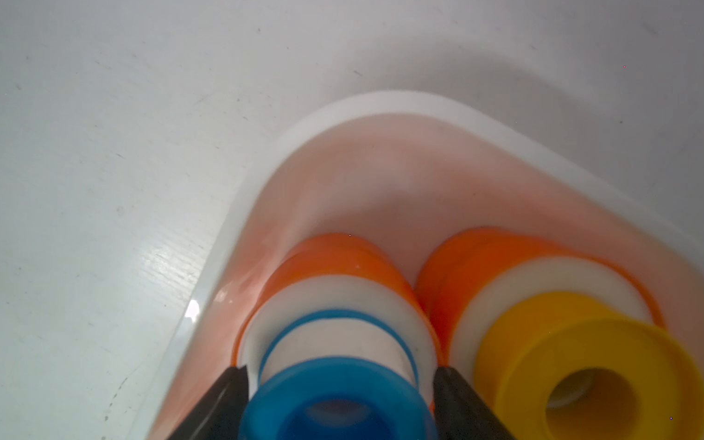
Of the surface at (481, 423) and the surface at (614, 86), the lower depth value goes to the surface at (481, 423).
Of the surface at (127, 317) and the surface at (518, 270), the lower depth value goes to the surface at (518, 270).
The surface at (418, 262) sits 15.4 centimeters from the camera.
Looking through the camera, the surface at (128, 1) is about 13.3 centimeters away.
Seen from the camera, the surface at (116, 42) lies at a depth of 13.5 centimeters.
